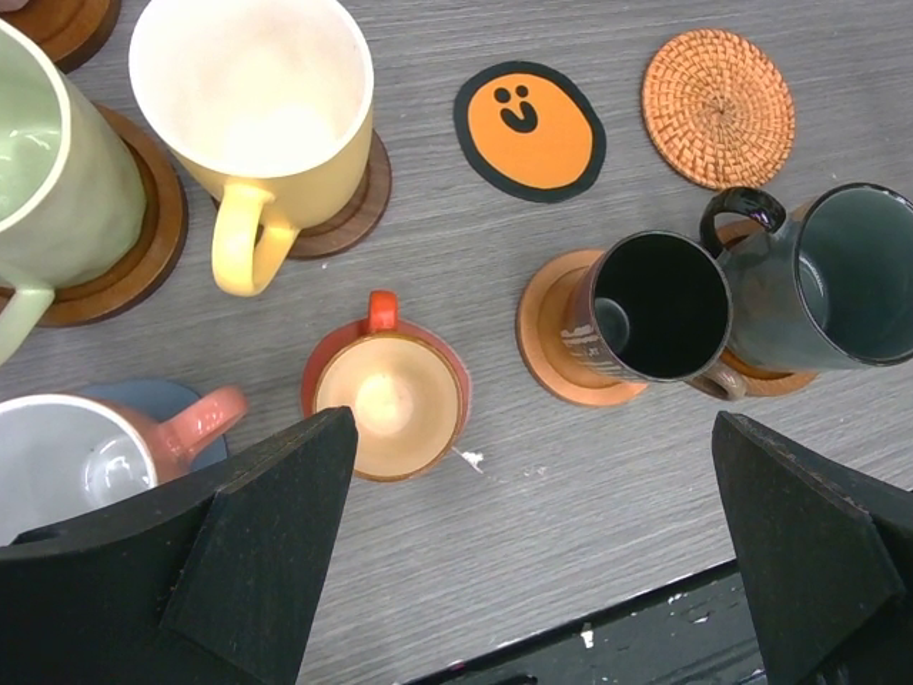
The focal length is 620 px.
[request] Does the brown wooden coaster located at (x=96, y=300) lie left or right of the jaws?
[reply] left
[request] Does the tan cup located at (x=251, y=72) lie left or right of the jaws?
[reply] left
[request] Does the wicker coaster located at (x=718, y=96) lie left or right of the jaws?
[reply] right
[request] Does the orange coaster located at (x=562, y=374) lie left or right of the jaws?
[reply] right
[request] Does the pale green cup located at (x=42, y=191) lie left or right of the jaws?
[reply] left
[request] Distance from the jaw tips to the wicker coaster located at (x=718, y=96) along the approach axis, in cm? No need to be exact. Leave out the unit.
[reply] 29
